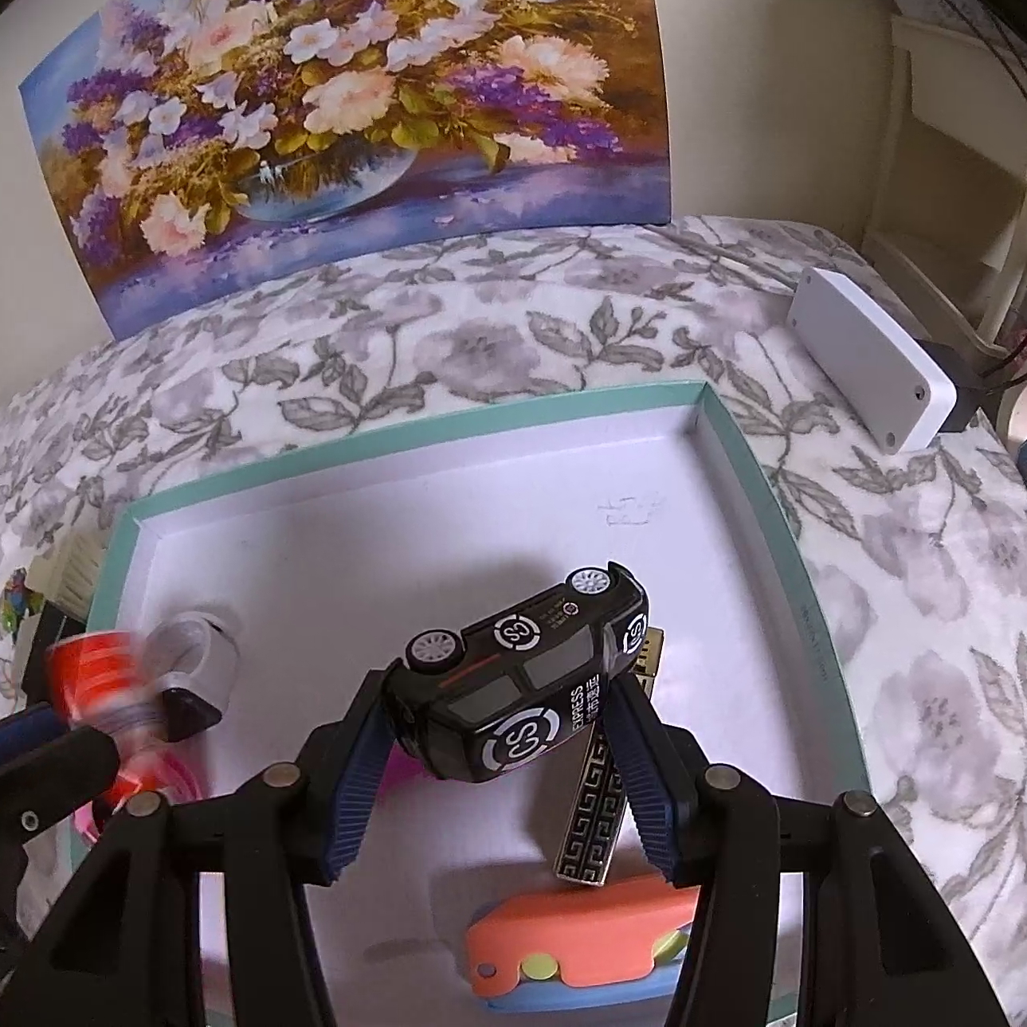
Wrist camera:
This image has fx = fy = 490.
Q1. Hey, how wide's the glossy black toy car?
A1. Probably around 1.3 inches.

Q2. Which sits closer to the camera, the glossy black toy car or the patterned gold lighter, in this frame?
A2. The glossy black toy car is closer.

